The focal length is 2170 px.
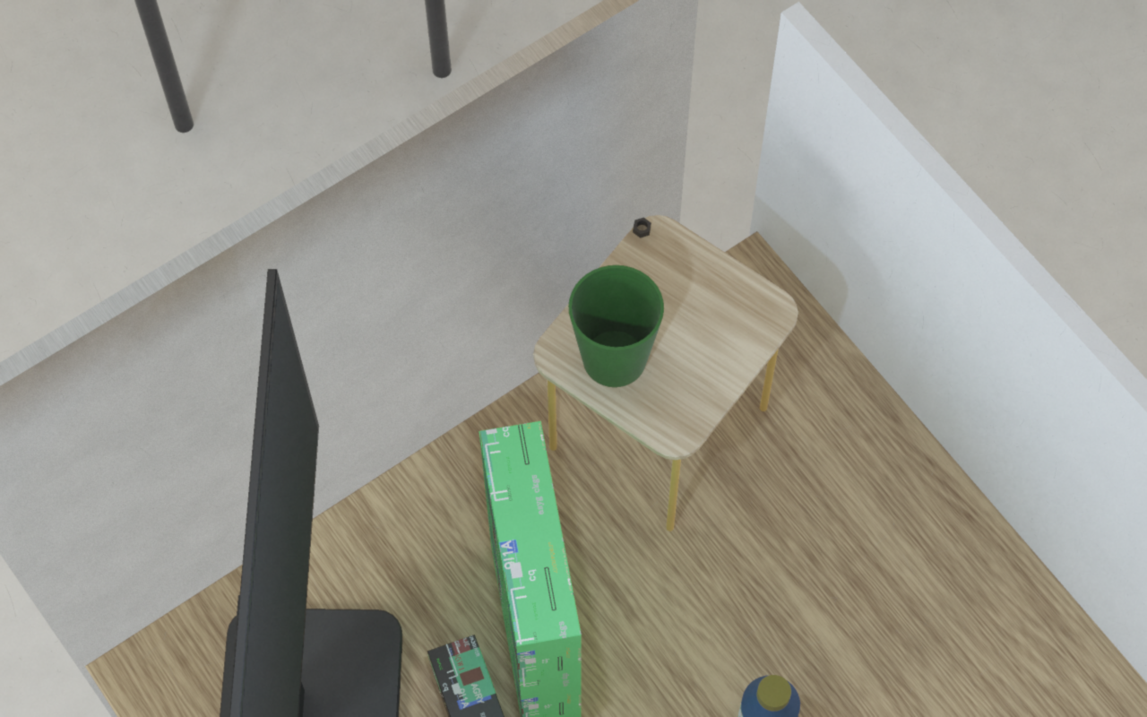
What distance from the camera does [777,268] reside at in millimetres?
2277

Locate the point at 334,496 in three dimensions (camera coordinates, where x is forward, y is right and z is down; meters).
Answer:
(2.546, -0.280, 0.161)

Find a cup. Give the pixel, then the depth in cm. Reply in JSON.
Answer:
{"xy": [616, 321], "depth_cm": 198.6}

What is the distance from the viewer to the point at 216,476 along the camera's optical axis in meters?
2.307

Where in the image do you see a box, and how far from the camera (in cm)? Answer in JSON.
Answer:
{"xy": [532, 572], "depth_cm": 183.1}

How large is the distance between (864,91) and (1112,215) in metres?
1.244

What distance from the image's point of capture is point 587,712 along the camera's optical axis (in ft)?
6.790

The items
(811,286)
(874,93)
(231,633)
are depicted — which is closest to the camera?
(874,93)

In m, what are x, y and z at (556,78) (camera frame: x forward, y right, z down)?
(2.090, -0.016, -0.270)

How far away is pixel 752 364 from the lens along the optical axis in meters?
1.988

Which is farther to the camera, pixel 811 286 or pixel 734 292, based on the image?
pixel 811 286

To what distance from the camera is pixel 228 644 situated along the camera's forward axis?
208.9cm

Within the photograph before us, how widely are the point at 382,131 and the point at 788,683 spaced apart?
4.595ft

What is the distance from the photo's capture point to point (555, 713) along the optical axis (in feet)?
6.562

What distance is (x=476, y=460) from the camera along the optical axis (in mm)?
2183

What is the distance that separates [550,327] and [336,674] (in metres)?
0.396

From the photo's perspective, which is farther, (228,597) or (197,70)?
(197,70)

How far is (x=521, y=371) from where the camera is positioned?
260.4cm

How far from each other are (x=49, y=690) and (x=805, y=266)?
1.165 metres
